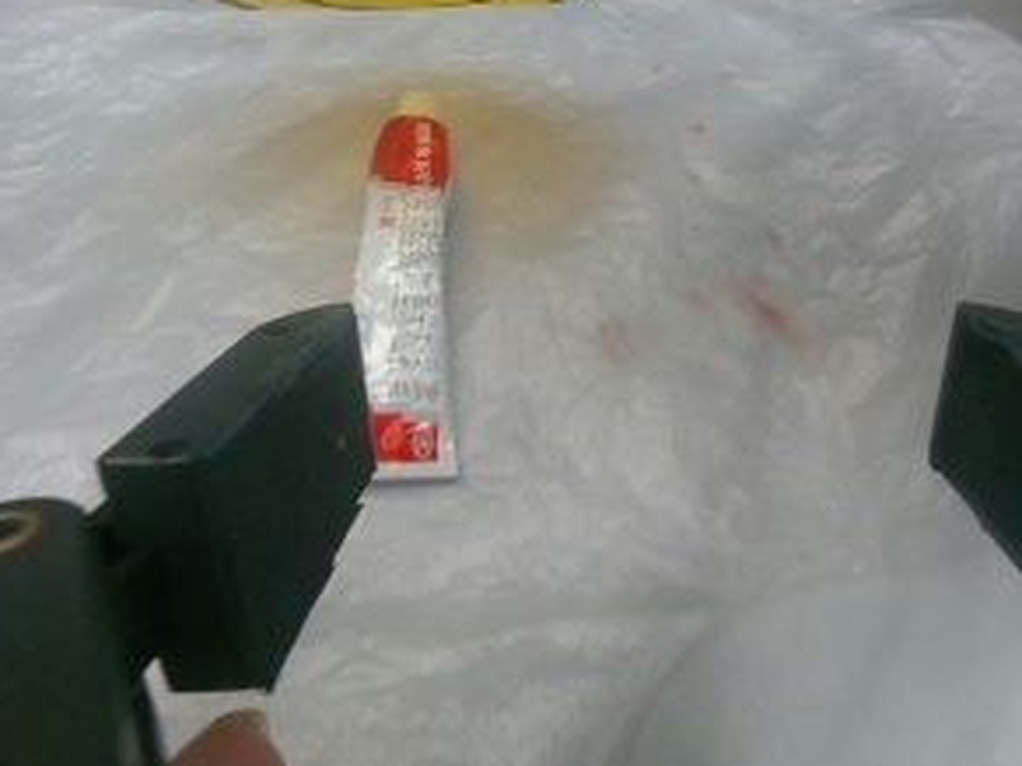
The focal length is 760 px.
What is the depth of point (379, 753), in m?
0.142
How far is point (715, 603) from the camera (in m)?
0.164
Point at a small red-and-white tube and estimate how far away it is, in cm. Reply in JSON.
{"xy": [407, 295], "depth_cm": 19.6}
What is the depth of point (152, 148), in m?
0.238
